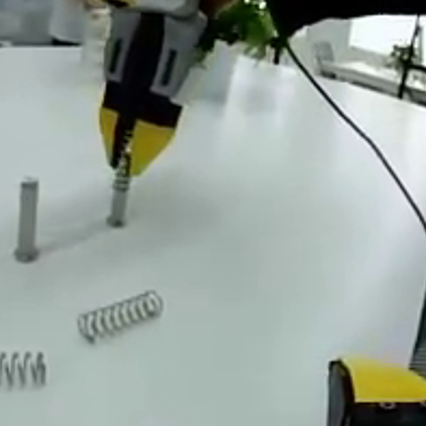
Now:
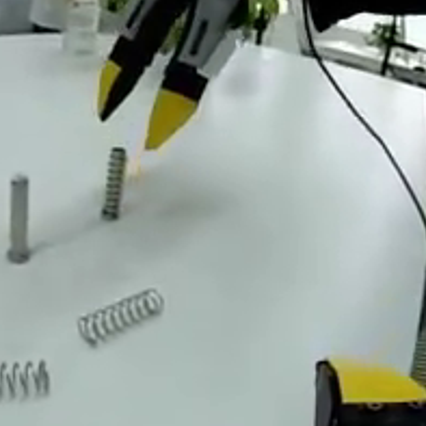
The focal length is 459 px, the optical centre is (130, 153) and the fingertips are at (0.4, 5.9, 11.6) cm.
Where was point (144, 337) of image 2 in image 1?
[143, 337]
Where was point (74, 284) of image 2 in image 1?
[77, 284]
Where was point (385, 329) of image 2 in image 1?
[385, 340]
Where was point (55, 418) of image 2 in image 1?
[55, 412]
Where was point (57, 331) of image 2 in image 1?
[57, 327]
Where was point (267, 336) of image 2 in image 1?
[264, 341]
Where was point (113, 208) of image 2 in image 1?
[118, 215]
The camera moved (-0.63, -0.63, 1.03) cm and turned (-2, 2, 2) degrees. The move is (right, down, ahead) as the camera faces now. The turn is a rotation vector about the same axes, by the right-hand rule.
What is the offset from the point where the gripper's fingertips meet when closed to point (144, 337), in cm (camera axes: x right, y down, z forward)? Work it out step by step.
In image 1: (143, 337)
Lens distortion: noticeable, but triangulation still works here
With the camera's turn undone = (143, 337) rotated by (2, -2, -2) degrees = (133, 318)
Shift in y = 318 − 337 = -19 px
Pixels from centre = 318 − 153 = 165 px
Depth = (focal length × move down − pixels from centre × move ahead) ÷ shift = (459 × (-0.63) − 165 × 1.03) ÷ (-19) = (-289.17 − 169.95) ÷ (-19) = -459.12 ÷ (-19) = 24.2 cm
Right of the camera ≈ 0.7 cm
Down from the camera ≈ 10.3 cm
From the fingertips = (right, down, depth) − fingertips = (0.7, 10.3, 24.2) − (0.4, 5.9, 11.6) = (0.3, 4.4, 12.6) cm
Between the fingers? no
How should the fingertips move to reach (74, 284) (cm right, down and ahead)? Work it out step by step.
In image 1: (77, 284)
Lens distortion: small
With the camera's turn undone = (77, 284) rotated by (2, -2, -2) degrees = (66, 269)
Shift in y = 269 − 284 = -15 px
Pixels from centre = 269 − 153 = 116 px
Depth = (focal length × move down − pixels from centre × move ahead) ÷ shift = (459 × (-0.63) − 116 × 1.03) ÷ (-15) = (-289.17 − 119.48) ÷ (-15) = -408.65 ÷ (-15) = 27.2 cm
Right of the camera ≈ -3.5 cm
Down from the camera ≈ 8.0 cm
From the fingertips = (right, down, depth) − fingertips = (-3.5, 8.0, 27.2) − (0.4, 5.9, 11.6) = (-3.9, 2.1, 15.6) cm
Between the fingers? no
